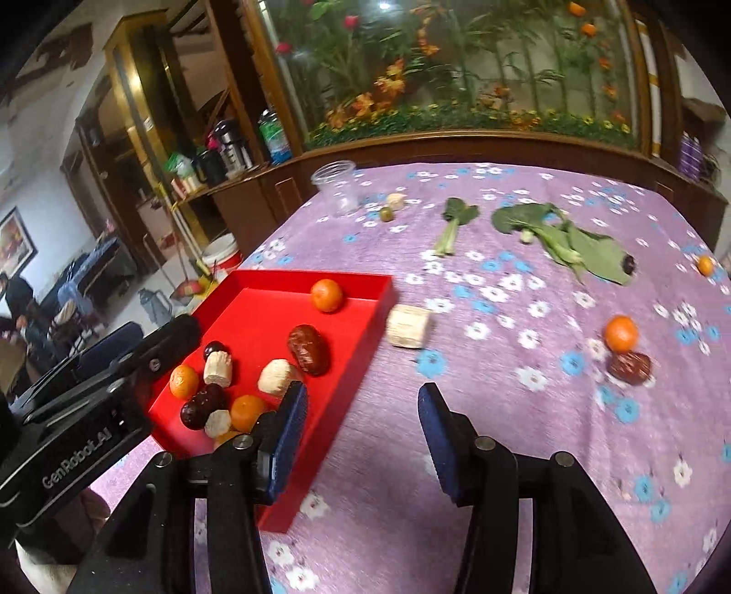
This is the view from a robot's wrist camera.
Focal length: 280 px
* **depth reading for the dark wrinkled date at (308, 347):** 232 millimetres.
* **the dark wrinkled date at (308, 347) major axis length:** 48 millimetres.
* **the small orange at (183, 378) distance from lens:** 235 millimetres.
